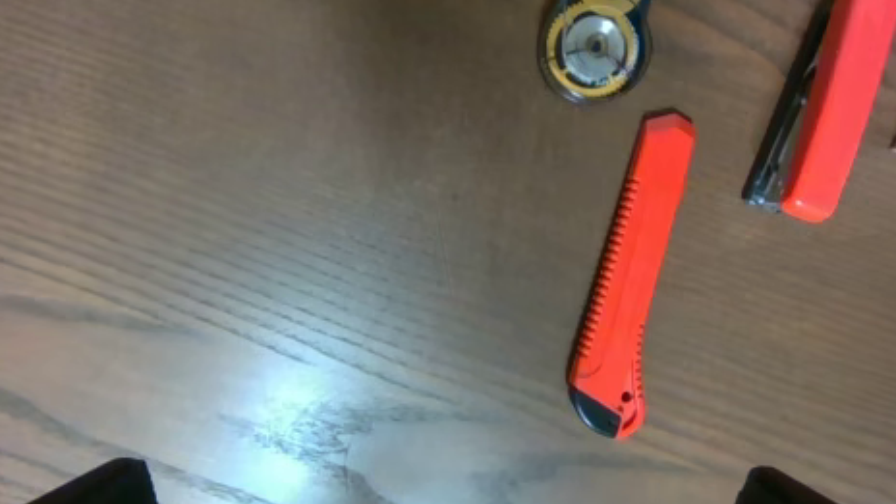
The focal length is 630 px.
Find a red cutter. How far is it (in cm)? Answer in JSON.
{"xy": [605, 369], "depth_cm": 28.3}
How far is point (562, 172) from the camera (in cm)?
28.3
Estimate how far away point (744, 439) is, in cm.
30.8
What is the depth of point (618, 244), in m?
0.28
